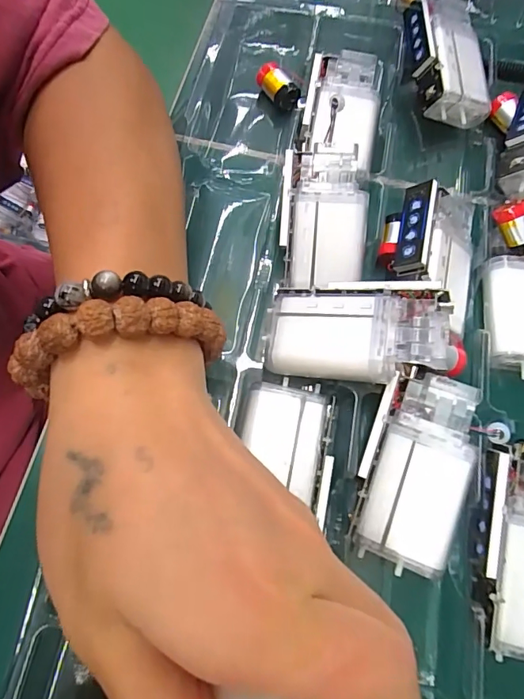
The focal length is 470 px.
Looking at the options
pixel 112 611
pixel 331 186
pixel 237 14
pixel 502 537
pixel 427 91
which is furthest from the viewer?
pixel 237 14

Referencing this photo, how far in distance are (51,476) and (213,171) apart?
0.646 ft

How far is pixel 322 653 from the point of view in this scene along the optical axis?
4.63 inches

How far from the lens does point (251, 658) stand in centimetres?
11.5

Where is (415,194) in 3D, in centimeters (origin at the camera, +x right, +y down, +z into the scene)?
(7.8, -8.0, 23.5)

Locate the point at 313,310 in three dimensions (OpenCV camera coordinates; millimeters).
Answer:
(23, -19, 214)

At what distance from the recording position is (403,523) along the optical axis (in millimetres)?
205

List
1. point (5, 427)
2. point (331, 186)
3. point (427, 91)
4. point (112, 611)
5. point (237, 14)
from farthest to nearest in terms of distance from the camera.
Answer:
point (5, 427), point (237, 14), point (427, 91), point (331, 186), point (112, 611)

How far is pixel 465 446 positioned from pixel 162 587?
13.8cm

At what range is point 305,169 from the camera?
0.746 feet

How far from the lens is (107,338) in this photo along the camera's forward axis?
150mm

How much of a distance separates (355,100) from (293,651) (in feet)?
0.84

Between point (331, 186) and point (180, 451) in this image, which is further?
point (331, 186)

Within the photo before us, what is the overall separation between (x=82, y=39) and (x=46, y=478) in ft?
0.65

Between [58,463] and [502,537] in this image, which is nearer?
[58,463]

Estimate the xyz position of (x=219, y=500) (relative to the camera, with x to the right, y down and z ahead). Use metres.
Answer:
(-0.012, 0.041, 0.133)

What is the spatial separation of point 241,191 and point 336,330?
0.384ft

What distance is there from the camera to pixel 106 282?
15.1 centimetres

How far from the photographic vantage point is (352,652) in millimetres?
121

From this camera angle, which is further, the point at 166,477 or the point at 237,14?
the point at 237,14

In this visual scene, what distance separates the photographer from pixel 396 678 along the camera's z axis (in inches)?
4.83

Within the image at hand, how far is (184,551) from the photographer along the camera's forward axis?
0.12 meters
